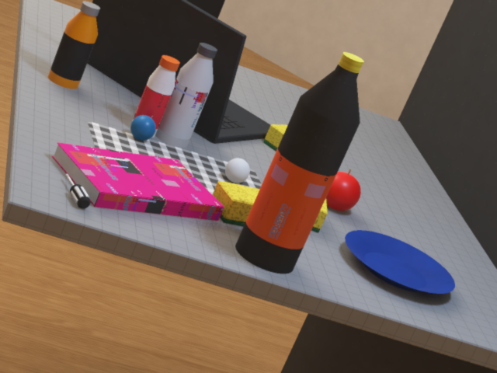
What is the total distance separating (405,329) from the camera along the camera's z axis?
74.23 inches

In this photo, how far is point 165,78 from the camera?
212.6 cm

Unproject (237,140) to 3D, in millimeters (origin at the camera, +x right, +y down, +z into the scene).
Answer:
(-19, -79, 2313)

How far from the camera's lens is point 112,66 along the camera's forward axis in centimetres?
234.8

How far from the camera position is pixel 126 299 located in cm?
321.7

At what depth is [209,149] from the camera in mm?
2223

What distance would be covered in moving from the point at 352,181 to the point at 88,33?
0.490 meters

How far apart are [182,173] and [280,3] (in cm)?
383.0

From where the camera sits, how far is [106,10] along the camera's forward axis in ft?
7.618

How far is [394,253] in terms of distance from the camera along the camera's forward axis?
2097 millimetres

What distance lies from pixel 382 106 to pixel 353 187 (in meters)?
3.457

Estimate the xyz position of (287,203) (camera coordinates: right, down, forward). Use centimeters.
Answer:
(5.3, 2.3, 182.4)

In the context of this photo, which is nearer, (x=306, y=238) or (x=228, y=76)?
(x=306, y=238)

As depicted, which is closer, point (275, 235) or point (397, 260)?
point (275, 235)

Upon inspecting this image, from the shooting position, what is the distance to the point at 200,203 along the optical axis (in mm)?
1922

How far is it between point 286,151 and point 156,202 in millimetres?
199

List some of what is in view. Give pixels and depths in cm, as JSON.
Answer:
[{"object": "book", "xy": [137, 183], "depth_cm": 189.6}, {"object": "screwdriver", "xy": [79, 195], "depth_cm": 179.7}]

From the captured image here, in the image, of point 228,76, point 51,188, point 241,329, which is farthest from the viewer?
point 241,329
